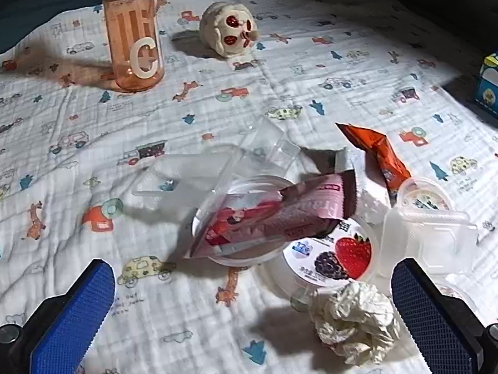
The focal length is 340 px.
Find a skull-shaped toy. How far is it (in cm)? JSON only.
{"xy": [229, 30], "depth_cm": 48.3}
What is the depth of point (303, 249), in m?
0.265
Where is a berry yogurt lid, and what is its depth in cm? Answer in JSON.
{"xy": [332, 255], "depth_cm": 26.1}
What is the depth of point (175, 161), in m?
0.353
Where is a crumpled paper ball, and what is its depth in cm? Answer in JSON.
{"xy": [354, 322], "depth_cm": 19.6}
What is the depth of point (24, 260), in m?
0.259
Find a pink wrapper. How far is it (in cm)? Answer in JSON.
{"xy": [279, 219], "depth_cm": 22.5}
